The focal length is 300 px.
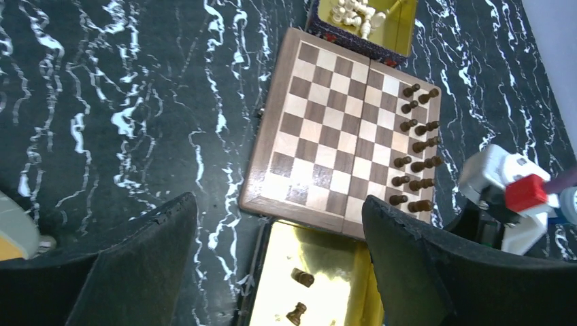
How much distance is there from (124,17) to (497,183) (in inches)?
18.79

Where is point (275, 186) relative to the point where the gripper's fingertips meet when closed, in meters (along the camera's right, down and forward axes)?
(-0.008, 0.010, 0.242)

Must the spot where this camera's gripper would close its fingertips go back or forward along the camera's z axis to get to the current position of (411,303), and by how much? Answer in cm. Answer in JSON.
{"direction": "back", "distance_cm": 5.6}

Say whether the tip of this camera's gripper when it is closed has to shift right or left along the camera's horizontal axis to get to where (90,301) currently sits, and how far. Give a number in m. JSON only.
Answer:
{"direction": "left", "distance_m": 0.042}

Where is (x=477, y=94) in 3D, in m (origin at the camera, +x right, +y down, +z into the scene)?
(0.378, -0.139, 0.567)

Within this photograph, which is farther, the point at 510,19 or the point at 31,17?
the point at 510,19

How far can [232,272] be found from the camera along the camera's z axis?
378mm

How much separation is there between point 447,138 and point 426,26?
0.229 m

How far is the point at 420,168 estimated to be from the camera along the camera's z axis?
0.447 m

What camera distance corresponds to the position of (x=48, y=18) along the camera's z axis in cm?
38.2

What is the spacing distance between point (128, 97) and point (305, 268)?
33.1 cm

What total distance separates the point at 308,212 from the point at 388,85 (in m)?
0.252

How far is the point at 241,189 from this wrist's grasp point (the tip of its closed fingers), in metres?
0.245

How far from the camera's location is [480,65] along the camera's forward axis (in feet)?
1.926

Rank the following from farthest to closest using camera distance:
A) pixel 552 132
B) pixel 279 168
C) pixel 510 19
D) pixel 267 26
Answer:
pixel 510 19 > pixel 552 132 > pixel 267 26 > pixel 279 168

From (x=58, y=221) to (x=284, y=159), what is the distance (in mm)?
281

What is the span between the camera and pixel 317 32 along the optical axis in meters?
0.457

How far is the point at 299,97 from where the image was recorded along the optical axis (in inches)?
16.94

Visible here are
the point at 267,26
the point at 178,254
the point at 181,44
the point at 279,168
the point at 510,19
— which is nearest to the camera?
the point at 178,254

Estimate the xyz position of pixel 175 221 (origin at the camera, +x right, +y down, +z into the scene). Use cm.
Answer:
(-4.4, 2.2, 11.9)

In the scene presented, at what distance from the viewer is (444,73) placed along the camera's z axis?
55.5cm

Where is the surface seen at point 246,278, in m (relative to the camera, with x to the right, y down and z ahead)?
(-0.047, 0.146, 0.380)

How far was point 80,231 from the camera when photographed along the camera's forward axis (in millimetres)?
342

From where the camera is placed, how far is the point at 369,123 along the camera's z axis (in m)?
0.453

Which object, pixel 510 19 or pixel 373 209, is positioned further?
pixel 510 19

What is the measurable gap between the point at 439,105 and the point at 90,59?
0.539m

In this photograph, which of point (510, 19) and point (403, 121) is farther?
point (510, 19)
